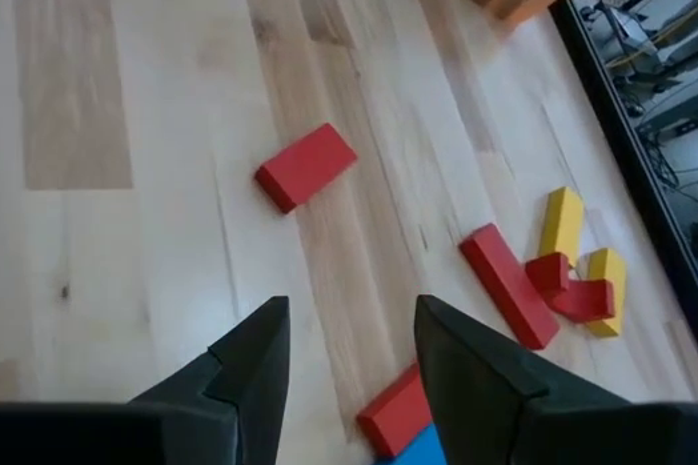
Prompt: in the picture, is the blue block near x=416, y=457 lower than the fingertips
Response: Yes.

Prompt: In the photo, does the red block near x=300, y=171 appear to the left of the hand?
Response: yes

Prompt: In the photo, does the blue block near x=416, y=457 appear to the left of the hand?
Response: no

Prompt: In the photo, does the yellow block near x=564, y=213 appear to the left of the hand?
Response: no

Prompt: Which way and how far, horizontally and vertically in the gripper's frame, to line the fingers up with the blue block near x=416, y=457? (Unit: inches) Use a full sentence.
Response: The in-plane displacement from the gripper axis to the blue block near x=416, y=457 amounts to 1.7 inches to the right and 4.9 inches down.

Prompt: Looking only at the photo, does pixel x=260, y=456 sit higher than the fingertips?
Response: No.

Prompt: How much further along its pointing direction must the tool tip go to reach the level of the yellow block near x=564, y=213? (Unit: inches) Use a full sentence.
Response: Along the tool axis, the yellow block near x=564, y=213 sits beyond the tool tip by 9.8 inches.

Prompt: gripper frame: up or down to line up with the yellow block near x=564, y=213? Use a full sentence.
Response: To aim directly at the yellow block near x=564, y=213, the end effector must shift, in its own frame, down.

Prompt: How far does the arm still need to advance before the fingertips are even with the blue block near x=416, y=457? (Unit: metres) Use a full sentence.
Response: Moving straight along its axis, the tool tip reaches the level of the blue block near x=416, y=457 after 0.073 metres.

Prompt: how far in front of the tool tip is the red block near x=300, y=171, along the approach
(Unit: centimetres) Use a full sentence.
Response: Projected onto the approach axis, the distance from the fingertips to the red block near x=300, y=171 comes to 15.0 centimetres.

